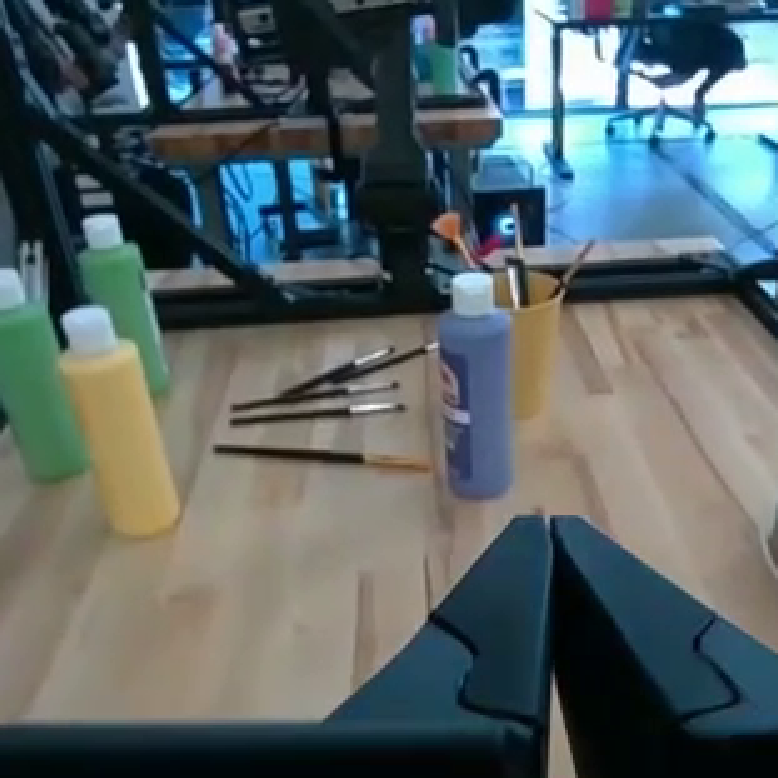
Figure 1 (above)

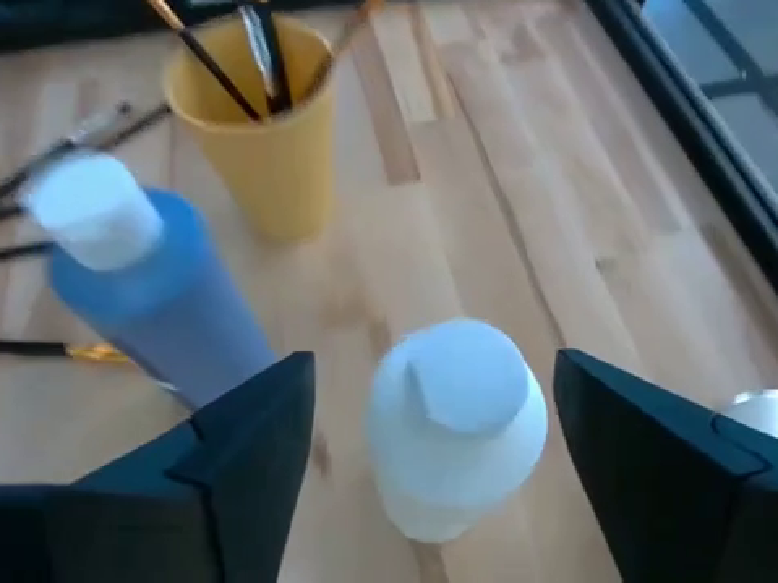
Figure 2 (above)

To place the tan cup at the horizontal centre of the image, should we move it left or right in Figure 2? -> Right.
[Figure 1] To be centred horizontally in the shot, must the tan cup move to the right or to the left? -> Left.
